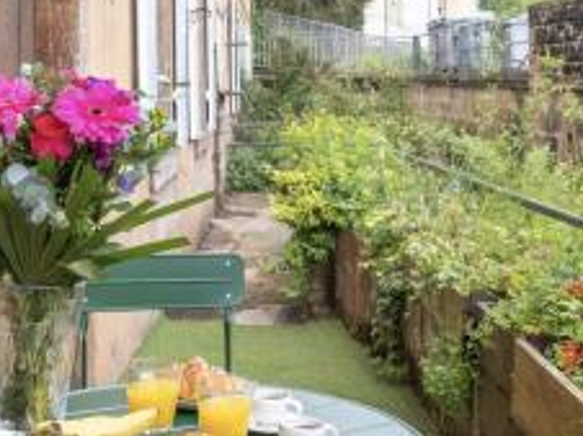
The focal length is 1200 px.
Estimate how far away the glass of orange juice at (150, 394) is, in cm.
231.6
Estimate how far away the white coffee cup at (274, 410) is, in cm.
235.0
